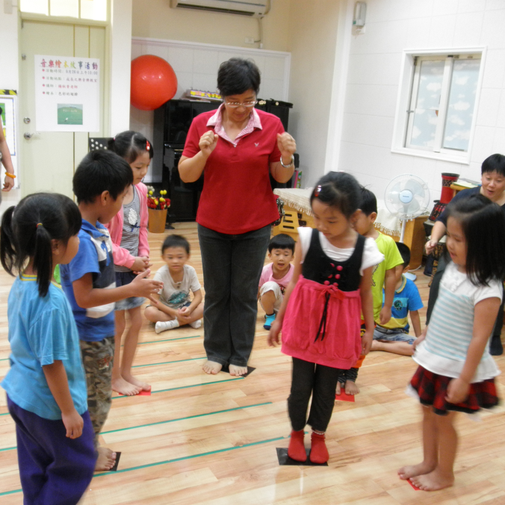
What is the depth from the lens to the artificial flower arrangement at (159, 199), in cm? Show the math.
Edge pixels: (152, 186), (152, 209)
Real span across the line of sight: about 23.4 cm
Apparent span = 209 - 186 = 23 px
Focal length: about 590 px
Distance from the camera = focal length * real span / apparent span = 590 * 23.4 / 23 = 600.3 cm
